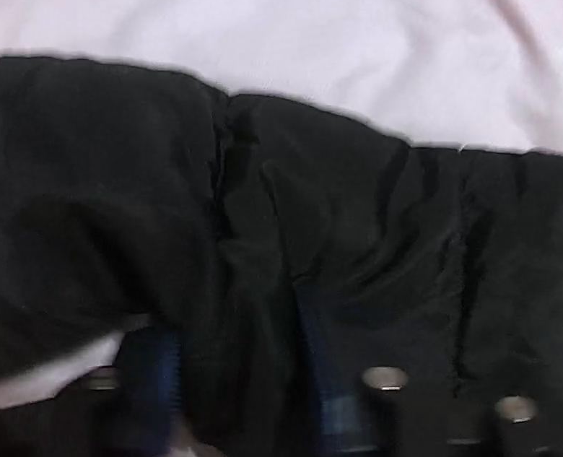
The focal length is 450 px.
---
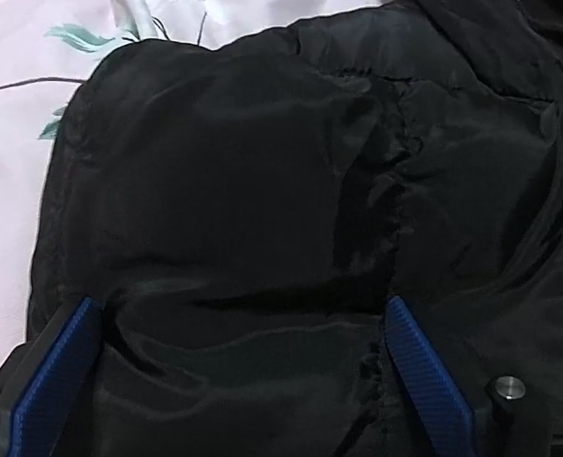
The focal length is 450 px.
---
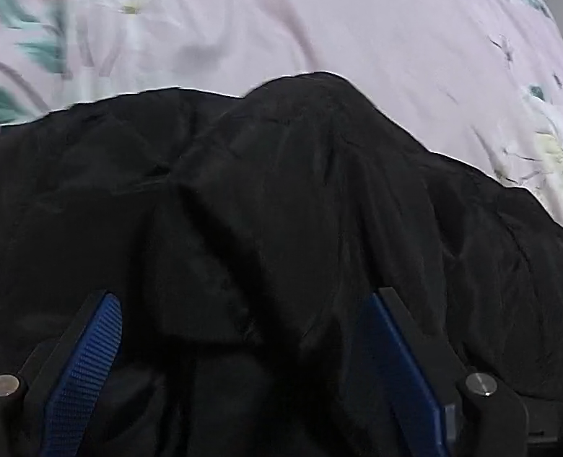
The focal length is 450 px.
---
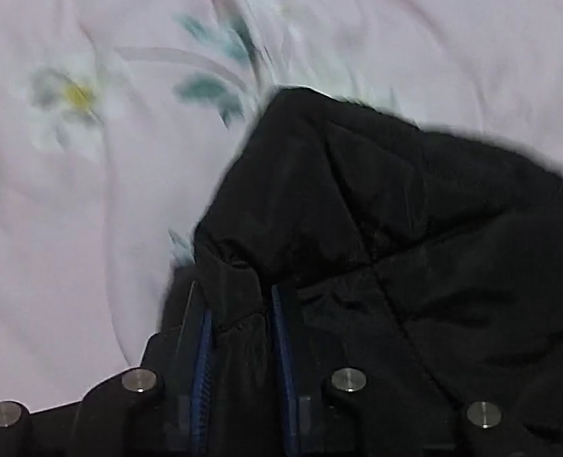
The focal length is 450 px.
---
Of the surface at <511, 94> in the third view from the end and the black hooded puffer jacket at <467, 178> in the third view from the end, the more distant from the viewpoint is the surface at <511, 94> in the third view from the end.
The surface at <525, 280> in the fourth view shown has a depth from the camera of six inches.
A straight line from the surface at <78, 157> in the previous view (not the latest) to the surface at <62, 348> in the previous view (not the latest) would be three inches long.
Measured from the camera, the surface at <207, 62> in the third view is ten inches away.
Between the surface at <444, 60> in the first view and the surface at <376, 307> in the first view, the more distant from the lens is the surface at <444, 60> in the first view.
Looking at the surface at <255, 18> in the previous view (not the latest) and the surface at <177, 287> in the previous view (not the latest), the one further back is the surface at <255, 18> in the previous view (not the latest).
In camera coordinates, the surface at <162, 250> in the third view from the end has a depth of four inches.
